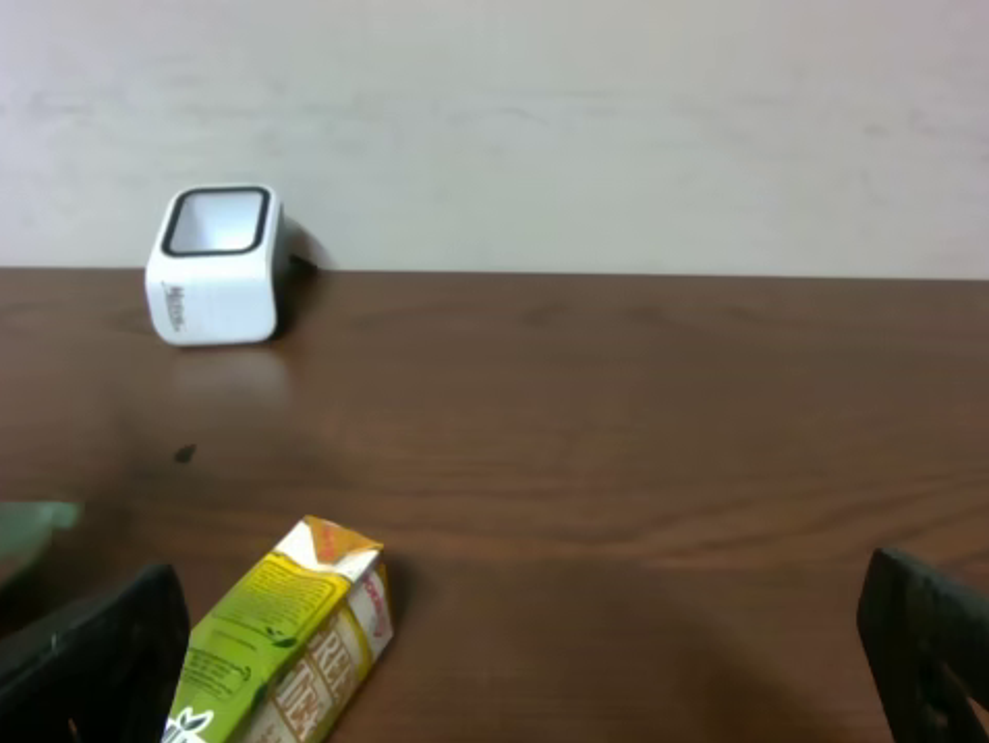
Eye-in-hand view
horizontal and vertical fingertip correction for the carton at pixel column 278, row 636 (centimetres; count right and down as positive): -7, 9
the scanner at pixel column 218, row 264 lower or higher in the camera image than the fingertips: higher
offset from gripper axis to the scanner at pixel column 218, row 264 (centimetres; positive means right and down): -21, 6
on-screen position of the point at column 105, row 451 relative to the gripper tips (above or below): above
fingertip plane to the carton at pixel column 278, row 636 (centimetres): 9
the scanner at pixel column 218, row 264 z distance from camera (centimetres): 47
